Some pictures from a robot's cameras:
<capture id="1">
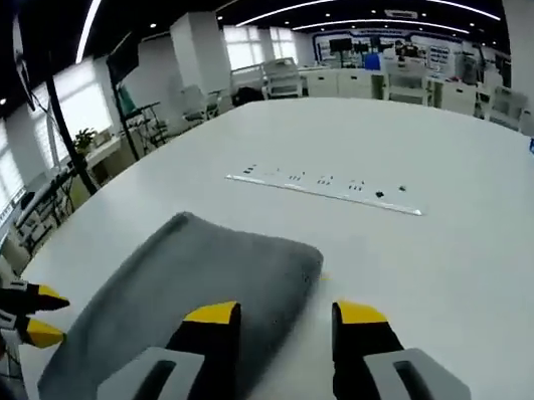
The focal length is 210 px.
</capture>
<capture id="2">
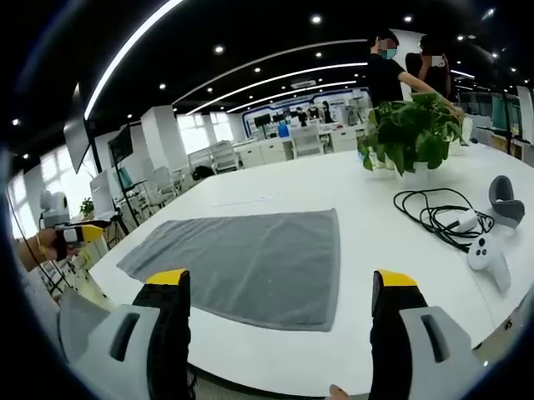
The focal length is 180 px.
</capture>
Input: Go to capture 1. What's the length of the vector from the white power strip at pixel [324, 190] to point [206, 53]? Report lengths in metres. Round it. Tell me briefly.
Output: Straight line: 4.6 meters.
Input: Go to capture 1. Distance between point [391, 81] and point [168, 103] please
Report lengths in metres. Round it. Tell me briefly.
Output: Approximately 4.3 meters.
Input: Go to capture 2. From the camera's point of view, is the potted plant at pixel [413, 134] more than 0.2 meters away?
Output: yes
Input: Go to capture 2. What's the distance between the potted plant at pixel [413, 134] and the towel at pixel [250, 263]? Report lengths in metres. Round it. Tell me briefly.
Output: About 0.5 meters apart.
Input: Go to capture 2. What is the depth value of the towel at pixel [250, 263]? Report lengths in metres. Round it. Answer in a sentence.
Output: The towel at pixel [250, 263] sits about 0.4 meters away.
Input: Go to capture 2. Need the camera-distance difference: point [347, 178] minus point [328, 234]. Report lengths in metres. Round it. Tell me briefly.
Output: About 0.3 meters further away.
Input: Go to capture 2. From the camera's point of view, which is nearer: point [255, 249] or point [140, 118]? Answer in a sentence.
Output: The nearer one is point [255, 249].
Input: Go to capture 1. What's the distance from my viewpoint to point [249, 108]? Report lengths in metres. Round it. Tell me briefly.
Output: 0.8 meters or so.
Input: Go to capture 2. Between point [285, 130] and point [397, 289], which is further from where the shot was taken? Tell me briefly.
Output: Point [285, 130], I'd say.
